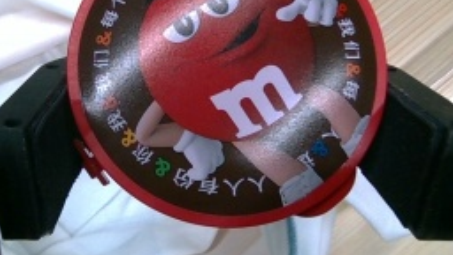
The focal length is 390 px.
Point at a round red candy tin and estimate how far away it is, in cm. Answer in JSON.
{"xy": [225, 59], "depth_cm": 8.4}
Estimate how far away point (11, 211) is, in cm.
7.3
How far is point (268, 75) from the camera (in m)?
0.084
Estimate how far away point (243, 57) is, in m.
0.084
